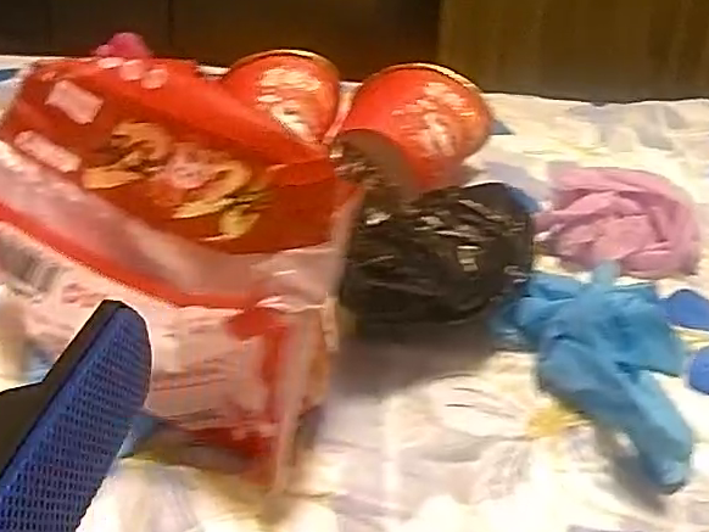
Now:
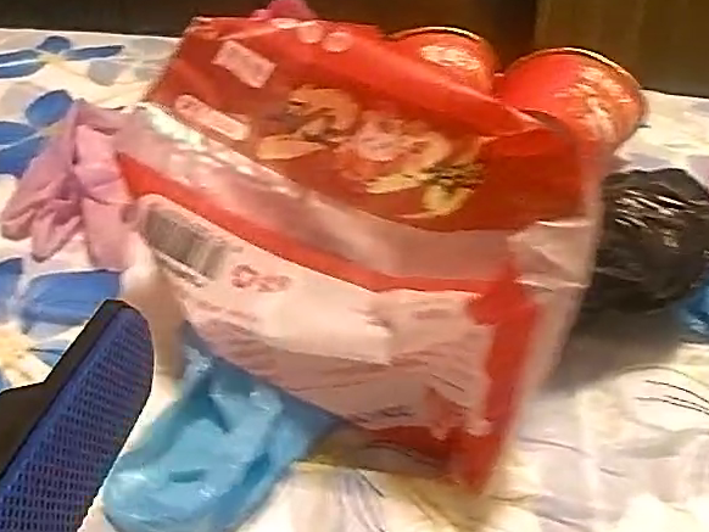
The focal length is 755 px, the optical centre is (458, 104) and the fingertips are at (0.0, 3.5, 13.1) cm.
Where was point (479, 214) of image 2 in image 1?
[259, 238]
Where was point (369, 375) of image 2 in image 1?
[183, 381]
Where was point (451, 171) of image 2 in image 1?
[247, 196]
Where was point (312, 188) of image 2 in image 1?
[130, 213]
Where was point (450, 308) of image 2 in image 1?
[217, 325]
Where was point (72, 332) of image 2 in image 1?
out of view
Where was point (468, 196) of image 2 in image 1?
[256, 220]
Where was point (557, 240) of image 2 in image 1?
[301, 266]
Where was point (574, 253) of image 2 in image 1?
[317, 278]
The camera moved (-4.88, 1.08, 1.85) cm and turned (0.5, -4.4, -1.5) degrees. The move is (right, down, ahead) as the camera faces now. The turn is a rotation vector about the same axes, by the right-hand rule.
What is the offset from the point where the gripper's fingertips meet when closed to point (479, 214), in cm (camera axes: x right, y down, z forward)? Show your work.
Same point in image 1: (259, 238)
Lens distortion: small
With the camera's turn undone = (259, 238) rotated by (-0.5, 4.4, 1.5) degrees = (316, 238)
Disparity in x = 316 - 479 = -163 px
Pixels from centre = 316 - 458 = -142 px
Depth = (focal length * move right - pixels from centre * move ahead) / disparity = (755 * (-4.88) - (-142) * 1.85) / (-163) = (-3684.4 - (-262.7)) / (-163) = -3421.7 / (-163) = 21.0 cm
Right of the camera = (x - centre x) * depth / focal length = (479 - 458) * 21.0 / 755 = 0.6 cm
Down from the camera = (y - centre y) * depth / focal length = (214 - 104) * 21.0 / 755 = 3.1 cm
From the fingertips = (right, down, depth) - fingertips = (0.6, 3.1, 21.0) - (0.0, 3.5, 13.1) = (0.6, -0.4, 7.9) cm
Is that point where the fingertips would close? no
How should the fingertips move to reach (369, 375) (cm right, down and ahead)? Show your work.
Same point in image 1: (183, 381)
Lens distortion: too large to triangulate
Depth by eye ~ 19.1 cm
Right of the camera ~ -2.4 cm
Down from the camera ~ 7.2 cm
From the fingertips = (right, down, depth) - fingertips = (-2.4, 7.2, 19.1) - (0.0, 3.5, 13.1) = (-2.4, 3.7, 6.0) cm
Is that point where the fingertips would close? no
